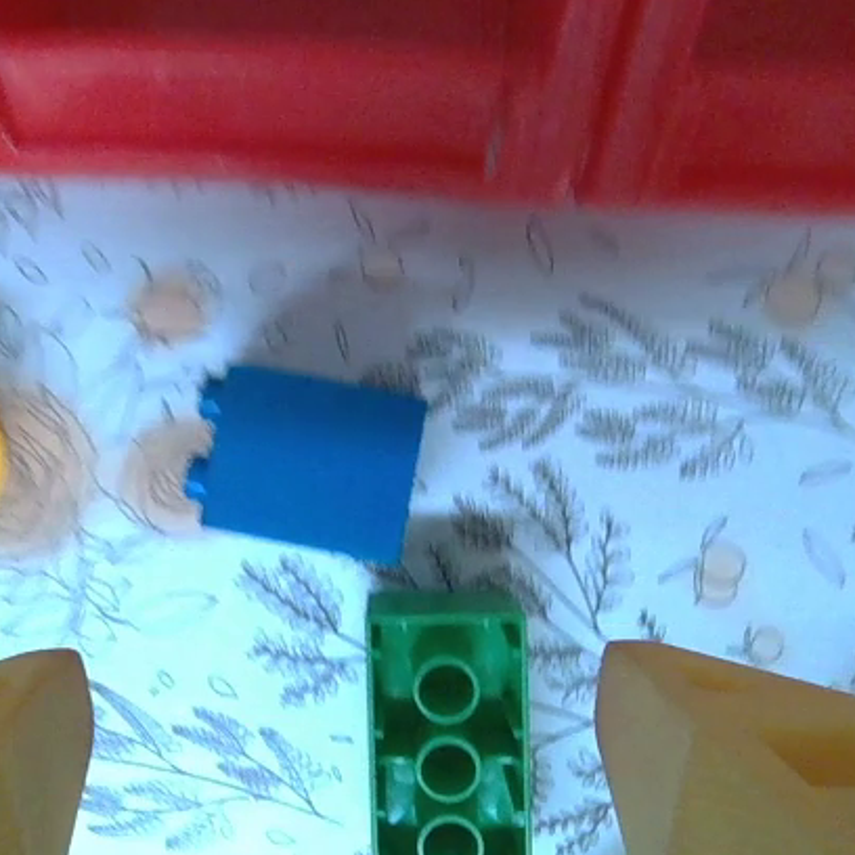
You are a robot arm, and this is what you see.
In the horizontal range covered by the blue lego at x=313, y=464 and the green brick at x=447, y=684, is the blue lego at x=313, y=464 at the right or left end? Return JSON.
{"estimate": "left"}
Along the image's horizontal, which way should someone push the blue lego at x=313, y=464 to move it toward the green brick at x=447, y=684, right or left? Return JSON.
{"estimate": "right"}
